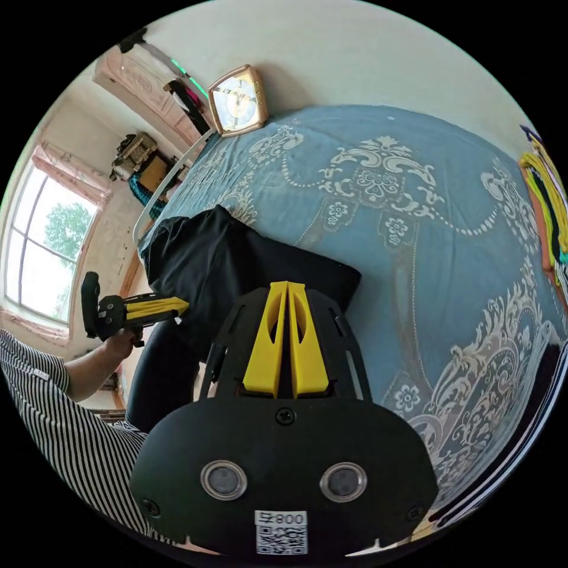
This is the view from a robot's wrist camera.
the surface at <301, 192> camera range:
42 cm.
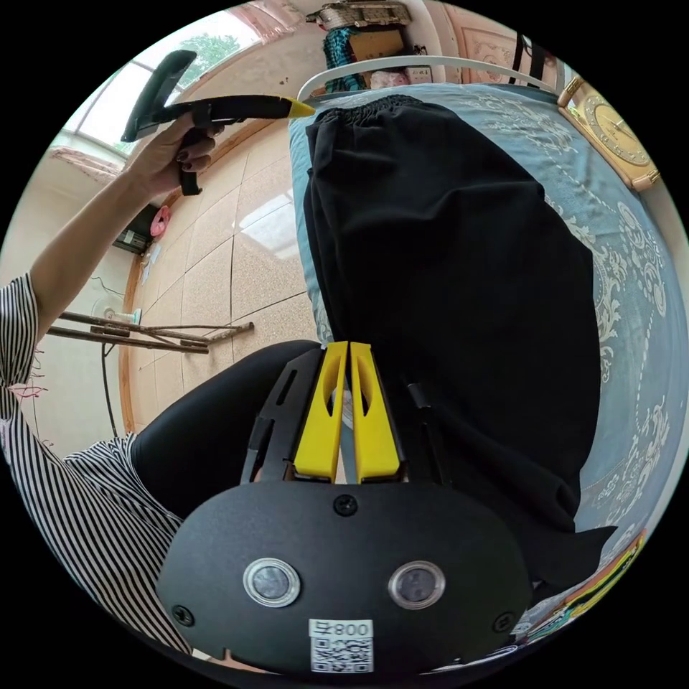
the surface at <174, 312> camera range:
149 cm.
